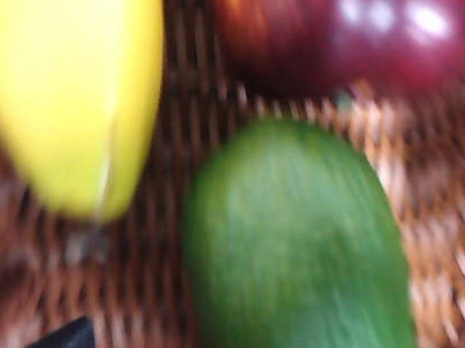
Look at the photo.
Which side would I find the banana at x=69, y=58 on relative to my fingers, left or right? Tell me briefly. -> In the photo, the banana at x=69, y=58 is found to the left of the gripper.
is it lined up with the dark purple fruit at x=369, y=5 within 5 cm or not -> No.
